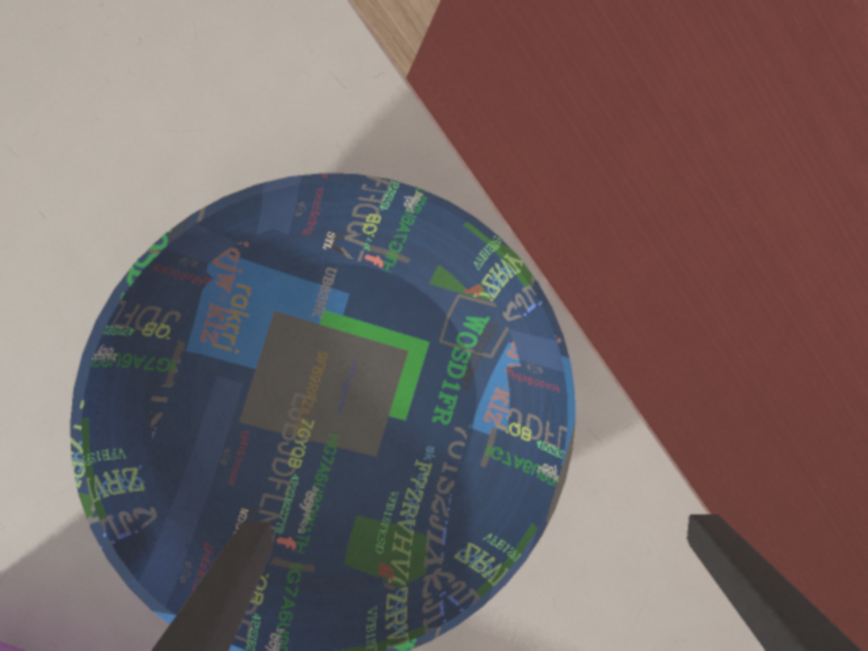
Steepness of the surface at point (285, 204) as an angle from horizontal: 65°
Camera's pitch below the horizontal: 77°
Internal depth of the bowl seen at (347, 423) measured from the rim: 3.1 cm
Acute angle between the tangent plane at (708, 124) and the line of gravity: 0°
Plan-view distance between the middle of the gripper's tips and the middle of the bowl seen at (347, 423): 3.1 cm
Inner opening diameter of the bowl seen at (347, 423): 13.8 cm
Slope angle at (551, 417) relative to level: 68°
